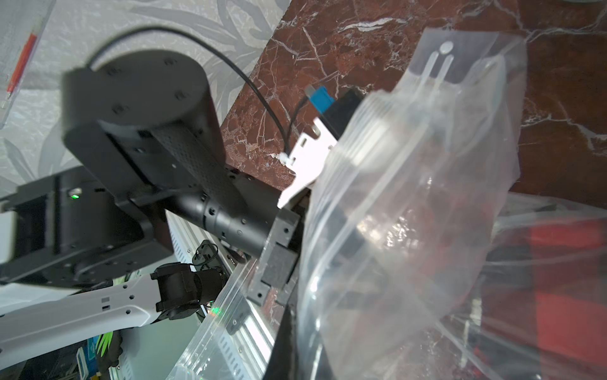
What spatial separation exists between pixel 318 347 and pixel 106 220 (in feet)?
0.537

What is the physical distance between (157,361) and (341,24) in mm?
879

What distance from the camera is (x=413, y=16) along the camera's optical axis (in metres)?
0.355

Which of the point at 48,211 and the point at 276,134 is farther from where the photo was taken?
the point at 276,134

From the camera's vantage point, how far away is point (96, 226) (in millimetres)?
144

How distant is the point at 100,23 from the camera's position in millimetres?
387

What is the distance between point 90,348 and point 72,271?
0.820 m

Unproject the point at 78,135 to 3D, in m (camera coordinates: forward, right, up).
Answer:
(0.103, -0.107, 0.025)

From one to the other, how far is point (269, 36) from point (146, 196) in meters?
0.590

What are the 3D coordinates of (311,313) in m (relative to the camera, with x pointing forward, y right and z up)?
(0.084, 0.005, -0.045)

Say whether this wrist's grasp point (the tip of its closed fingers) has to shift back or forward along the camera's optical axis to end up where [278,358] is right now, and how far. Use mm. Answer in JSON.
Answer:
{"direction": "back", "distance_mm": 31}

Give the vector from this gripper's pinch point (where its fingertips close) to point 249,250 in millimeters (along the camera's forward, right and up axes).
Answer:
(79, -41, 5)

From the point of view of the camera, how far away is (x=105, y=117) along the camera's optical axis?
103 millimetres

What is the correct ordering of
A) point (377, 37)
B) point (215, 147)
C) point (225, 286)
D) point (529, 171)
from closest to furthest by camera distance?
point (215, 147) < point (529, 171) < point (377, 37) < point (225, 286)

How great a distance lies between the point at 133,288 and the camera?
317 millimetres

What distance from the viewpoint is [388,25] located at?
37.6cm

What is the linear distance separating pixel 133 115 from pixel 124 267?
0.387 ft

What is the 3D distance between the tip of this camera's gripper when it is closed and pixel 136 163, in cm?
12.4

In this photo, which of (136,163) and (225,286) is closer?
(136,163)

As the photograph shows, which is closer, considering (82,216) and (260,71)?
(82,216)

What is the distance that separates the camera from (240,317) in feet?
1.454

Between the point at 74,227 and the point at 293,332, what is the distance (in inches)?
6.49

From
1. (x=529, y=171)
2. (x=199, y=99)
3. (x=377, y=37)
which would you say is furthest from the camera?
(x=377, y=37)

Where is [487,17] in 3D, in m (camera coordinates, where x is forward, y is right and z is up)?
(0.303, 0.270, 0.230)

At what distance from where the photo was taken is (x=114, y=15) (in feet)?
1.296

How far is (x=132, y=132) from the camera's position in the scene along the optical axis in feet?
0.354

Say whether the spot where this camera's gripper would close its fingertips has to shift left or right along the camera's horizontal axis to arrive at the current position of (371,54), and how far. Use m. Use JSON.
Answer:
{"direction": "right", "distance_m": 0.133}
